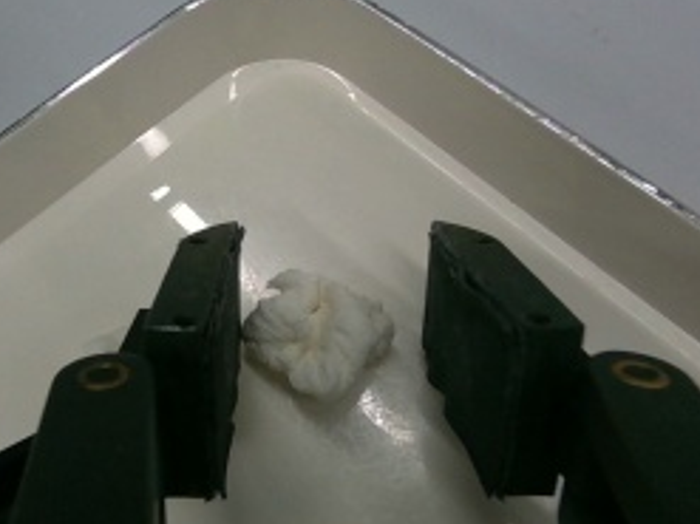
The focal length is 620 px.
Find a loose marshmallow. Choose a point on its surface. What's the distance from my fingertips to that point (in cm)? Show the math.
Where the fingertips would meet: pixel (330, 267), depth ≈ 11.2 cm
Loose marshmallow: pixel (318, 327), depth ≈ 10.0 cm
Forward = object depth - fingertip depth = 10.0 - 11.2 = -1.2 cm
Right of the fingertips ≈ -0.3 cm
Down from the fingertips ≈ 0.9 cm
Total distance = √(forward² + right² + down²) = √((-1.2)² + (-0.3)² + 0.9²) = 1.5 cm
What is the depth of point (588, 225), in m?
0.110
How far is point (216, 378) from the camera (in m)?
0.073
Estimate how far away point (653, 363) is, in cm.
6.7
